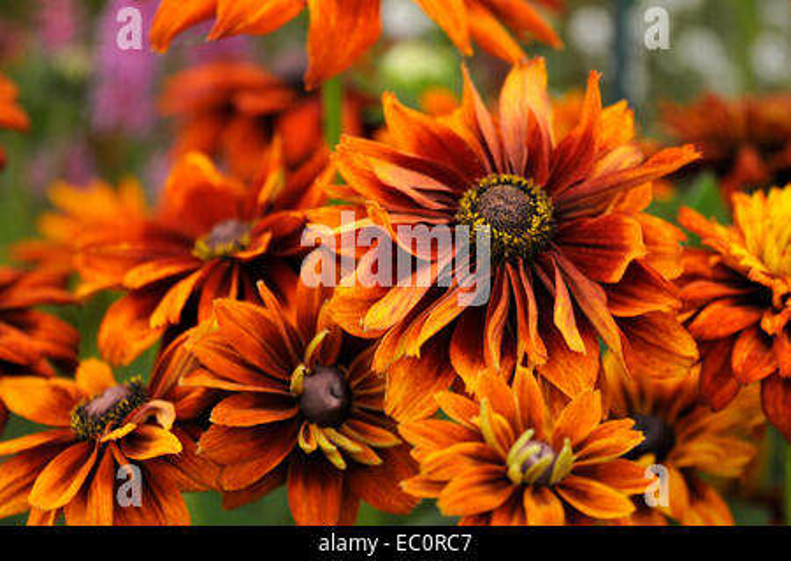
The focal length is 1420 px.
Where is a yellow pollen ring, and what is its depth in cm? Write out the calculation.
Location: (519, 233)
Edge pixels: (463, 197), (551, 234)
Apparent size = √((551 - 463)² + (234 - 197)²) = 95 px
Actual size ≈ 2.3 cm
Distance from the camera = focal length · actual size / apparent size = 1420 · 2.3 / 95 = 34.4 cm
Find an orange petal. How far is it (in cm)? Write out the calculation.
Location: (602, 245)
Edge pixels: (556, 241), (644, 245)
Apparent size = √((644 - 556)² + (245 - 241)²) = 88 px
Actual size ≈ 2.1 cm
Distance from the camera = focal length · actual size / apparent size = 1420 · 2.1 / 88 = 33.9 cm
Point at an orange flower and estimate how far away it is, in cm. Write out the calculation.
Location: (533, 245)
Edge pixels: (312, 217), (677, 266)
Apparent size = √((677 - 312)² + (266 - 217)²) = 368 px
Actual size ≈ 8.7 cm
Distance from the camera = focal length · actual size / apparent size = 1420 · 8.7 / 368 = 33.6 cm
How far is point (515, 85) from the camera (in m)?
0.36
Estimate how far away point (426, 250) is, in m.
0.33
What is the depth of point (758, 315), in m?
0.35
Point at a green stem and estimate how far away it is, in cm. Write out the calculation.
Location: (333, 109)
Edge pixels: (333, 148), (334, 76)
Apparent size = √((334 - 333)² + (148 - 76)²) = 72 px
Actual size ≈ 2.1 cm
Distance from the camera = focal length · actual size / apparent size = 1420 · 2.1 / 72 = 41.4 cm
